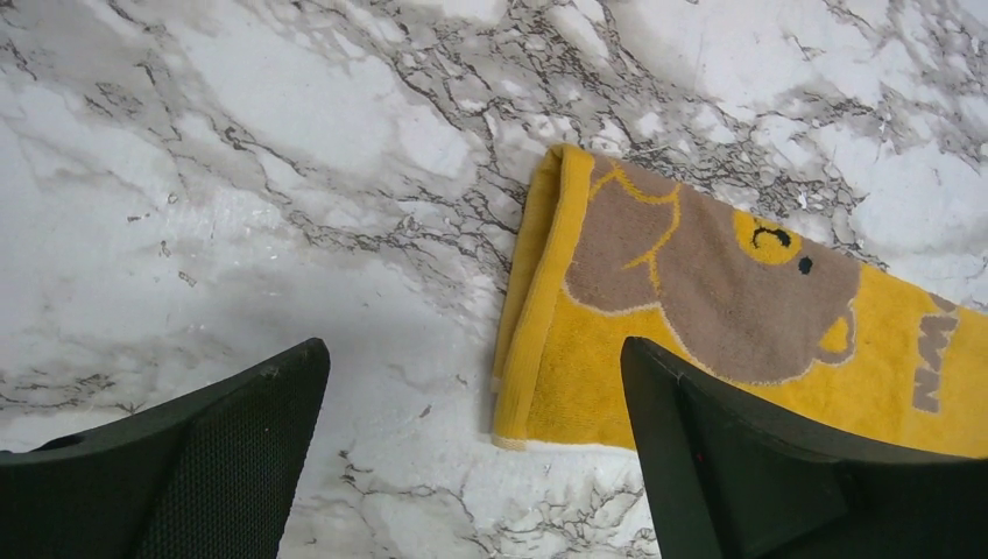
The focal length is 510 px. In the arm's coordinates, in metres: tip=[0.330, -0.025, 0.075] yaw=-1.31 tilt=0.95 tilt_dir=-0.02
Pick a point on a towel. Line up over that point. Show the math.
Towel: pixel (647, 262)
Spot straight below the gripper: (423, 333)
Gap right in the picture ≈ 0.104 m
Gap up in the picture ≈ 0.031 m
Picture right, in the arm's axes = (cos(yaw), sin(yaw)) = (cos(-1.31), sin(-1.31)) = (0.258, -0.966)
Picture up, in the arm's axes = (-sin(yaw), cos(yaw)) = (0.966, 0.258)
Move = gap right × picture right + gap up × picture up = 0.104 × (0.258, -0.966) + 0.031 × (0.966, 0.258) = (0.057, -0.092) m
New position = tip + move = (0.330, -0.025) + (0.057, -0.092) = (0.387, -0.117) m
Length of the move = √(0.057² + (-0.092)²) = 0.108 m
Already lined up (within 0.02 m)? 0.108 ≥ 0.02, so no
